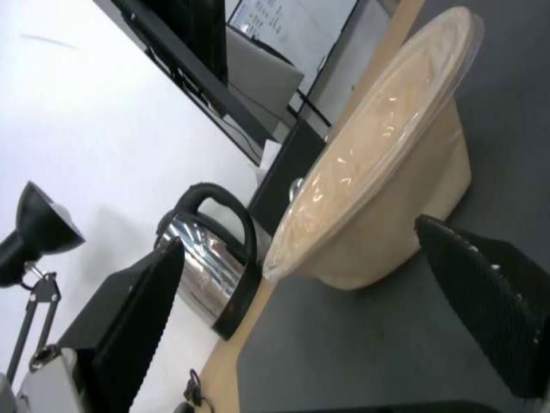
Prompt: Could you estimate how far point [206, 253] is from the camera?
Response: 64.1 cm

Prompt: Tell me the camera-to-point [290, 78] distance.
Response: 191.7 cm

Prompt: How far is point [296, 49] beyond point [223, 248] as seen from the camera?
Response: 227.7 cm

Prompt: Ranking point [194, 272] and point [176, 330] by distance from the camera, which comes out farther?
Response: Point [176, 330]

